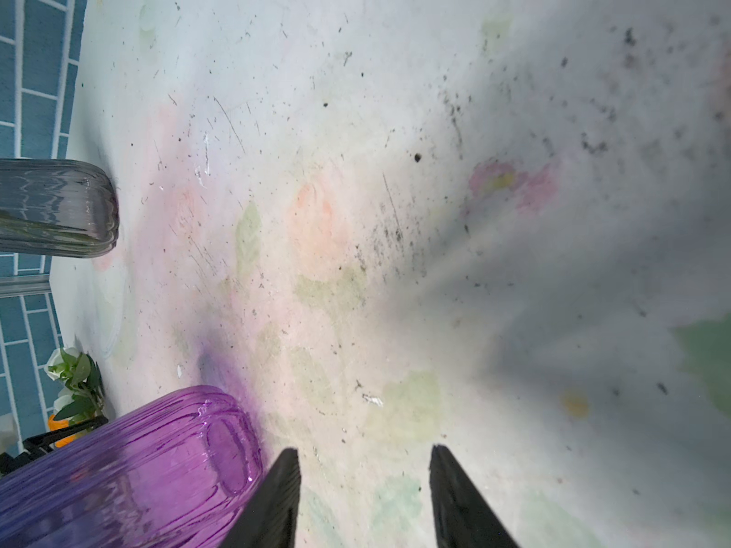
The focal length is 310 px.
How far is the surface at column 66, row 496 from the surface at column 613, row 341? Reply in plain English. About 26.5 centimetres.
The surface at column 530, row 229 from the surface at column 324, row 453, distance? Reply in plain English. My estimate is 15.0 centimetres.
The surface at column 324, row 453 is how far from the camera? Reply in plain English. I'd estimate 17.2 centimetres.
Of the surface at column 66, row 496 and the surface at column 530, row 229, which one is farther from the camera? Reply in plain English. The surface at column 66, row 496 is further away.
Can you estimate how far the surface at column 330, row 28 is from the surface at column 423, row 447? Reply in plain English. Roughly 18.2 centimetres in a straight line.
